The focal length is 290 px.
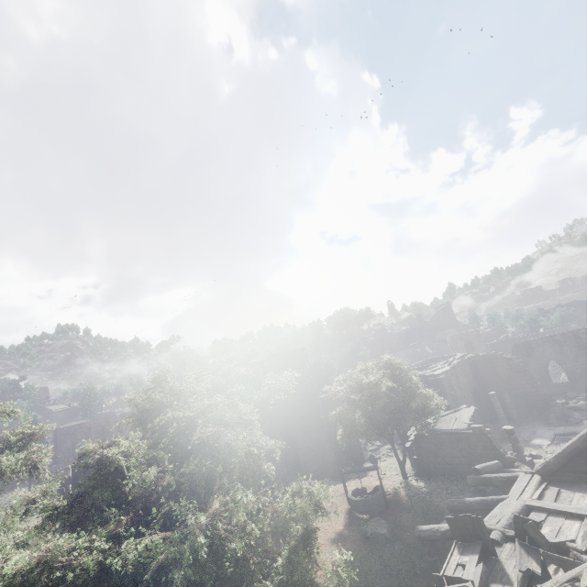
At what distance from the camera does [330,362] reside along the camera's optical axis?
37531mm

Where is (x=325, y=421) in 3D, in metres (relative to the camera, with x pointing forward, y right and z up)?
(24.11, 2.60, -10.51)

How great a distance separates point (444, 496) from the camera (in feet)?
52.0

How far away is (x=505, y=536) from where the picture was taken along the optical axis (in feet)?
27.5

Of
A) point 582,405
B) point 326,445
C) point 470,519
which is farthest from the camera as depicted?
point 582,405

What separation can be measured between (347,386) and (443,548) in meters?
9.61

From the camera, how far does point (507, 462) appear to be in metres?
15.5

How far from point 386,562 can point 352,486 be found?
6.87 m

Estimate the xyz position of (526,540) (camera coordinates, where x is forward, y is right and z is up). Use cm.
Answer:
(758, 600, -638)

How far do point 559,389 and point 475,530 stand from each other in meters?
39.3

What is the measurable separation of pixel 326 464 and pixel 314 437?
224 cm

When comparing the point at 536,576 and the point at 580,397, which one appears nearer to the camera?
the point at 536,576

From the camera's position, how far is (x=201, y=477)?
6156mm

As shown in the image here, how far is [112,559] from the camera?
5105mm

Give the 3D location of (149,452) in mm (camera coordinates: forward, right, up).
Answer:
(7984, -3930, -4329)

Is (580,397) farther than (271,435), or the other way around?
(580,397)

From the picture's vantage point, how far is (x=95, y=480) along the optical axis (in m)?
6.96

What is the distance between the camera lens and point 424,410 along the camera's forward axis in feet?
60.1

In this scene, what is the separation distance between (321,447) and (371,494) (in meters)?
6.62

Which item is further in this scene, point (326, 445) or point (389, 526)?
point (326, 445)

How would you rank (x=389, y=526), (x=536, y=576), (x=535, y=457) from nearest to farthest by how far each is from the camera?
(x=536, y=576) < (x=389, y=526) < (x=535, y=457)

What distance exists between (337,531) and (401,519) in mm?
3078

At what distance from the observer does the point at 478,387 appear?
3288 centimetres
